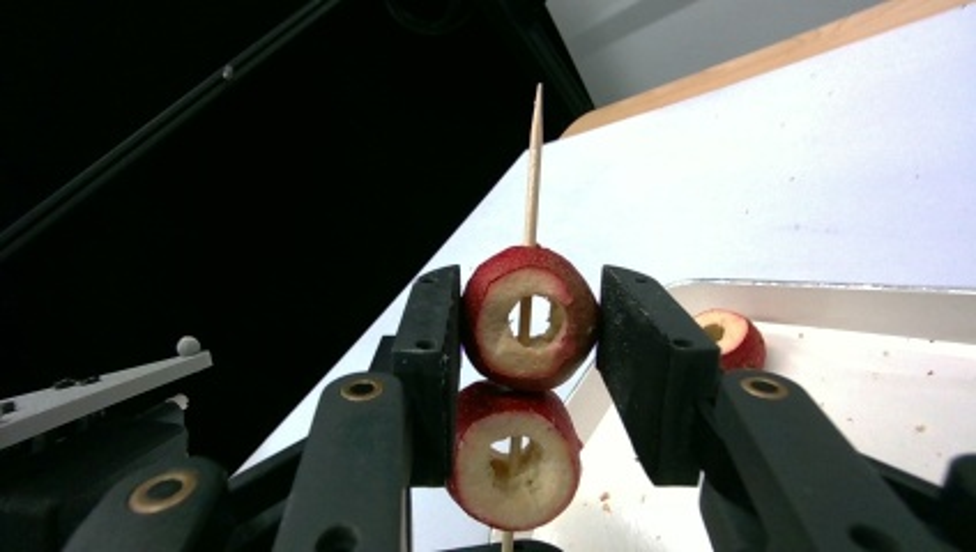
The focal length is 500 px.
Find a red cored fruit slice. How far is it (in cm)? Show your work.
Location: (525, 272)
Opposite edges: (530, 247), (530, 389)
Apparent span = 389 - 247 = 142 px
Physical span ≈ 2.5 cm
Depth = focal length · physical span / apparent span = 500 · 2.5 / 142 = 8.8 cm
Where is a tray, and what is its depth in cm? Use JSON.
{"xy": [873, 343], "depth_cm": 16.9}
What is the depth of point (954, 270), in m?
0.173
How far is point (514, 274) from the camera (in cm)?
8.4
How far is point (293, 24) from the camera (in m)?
1.114
